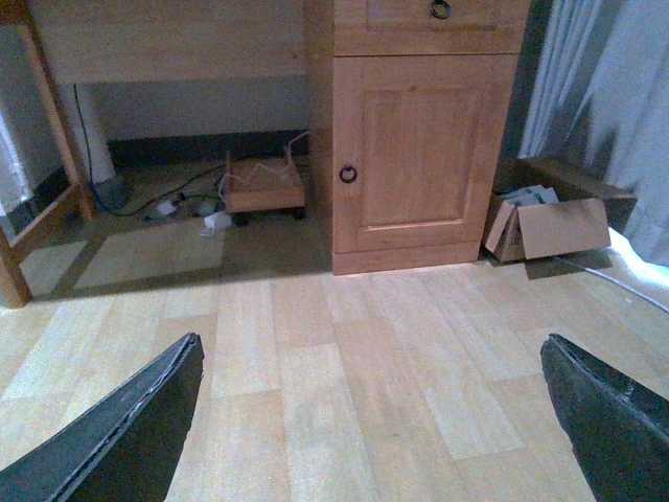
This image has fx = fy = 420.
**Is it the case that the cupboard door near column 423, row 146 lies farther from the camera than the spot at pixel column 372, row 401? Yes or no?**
Yes

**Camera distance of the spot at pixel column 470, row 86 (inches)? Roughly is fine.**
35

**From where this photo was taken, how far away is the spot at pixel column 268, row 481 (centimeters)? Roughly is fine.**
63

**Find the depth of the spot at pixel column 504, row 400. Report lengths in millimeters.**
760

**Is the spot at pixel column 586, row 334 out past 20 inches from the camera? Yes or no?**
Yes

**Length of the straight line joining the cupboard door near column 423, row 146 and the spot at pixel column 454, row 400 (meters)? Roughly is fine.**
0.53

